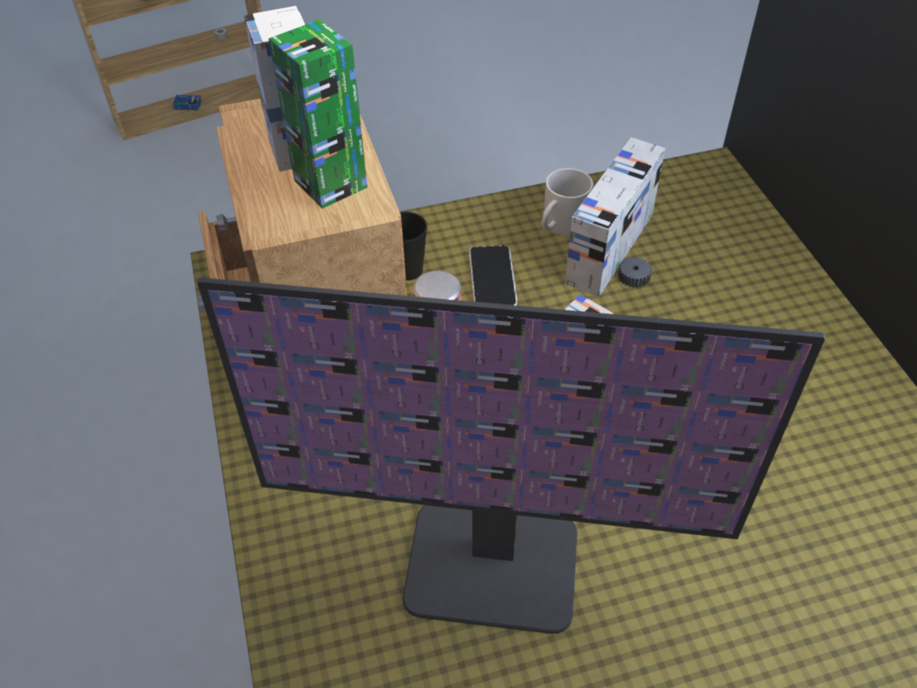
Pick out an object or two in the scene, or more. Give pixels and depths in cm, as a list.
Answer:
- phone (492,275): 158.2 cm
- box (613,216): 146.2 cm

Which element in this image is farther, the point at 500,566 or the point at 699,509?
the point at 500,566

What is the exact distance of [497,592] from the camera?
119.6cm

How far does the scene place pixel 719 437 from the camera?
3.117 feet

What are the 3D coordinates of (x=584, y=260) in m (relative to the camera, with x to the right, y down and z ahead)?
(0.208, -0.137, 1.514)

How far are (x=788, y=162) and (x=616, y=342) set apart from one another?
3.074 feet

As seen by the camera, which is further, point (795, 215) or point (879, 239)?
point (795, 215)

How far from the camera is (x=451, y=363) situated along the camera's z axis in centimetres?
91.7

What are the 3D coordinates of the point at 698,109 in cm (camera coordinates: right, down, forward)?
(86.6, -84.7, 333.5)

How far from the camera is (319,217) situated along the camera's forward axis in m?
1.218

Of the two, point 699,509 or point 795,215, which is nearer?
point 699,509

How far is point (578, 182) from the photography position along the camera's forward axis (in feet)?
5.451

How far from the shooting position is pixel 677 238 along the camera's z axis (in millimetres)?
1652

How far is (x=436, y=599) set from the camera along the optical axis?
3.905 feet

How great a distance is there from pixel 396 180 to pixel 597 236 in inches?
67.80

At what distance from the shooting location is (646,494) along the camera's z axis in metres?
1.047

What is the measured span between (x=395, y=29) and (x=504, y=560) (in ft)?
9.691

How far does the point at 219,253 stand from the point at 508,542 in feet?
2.141
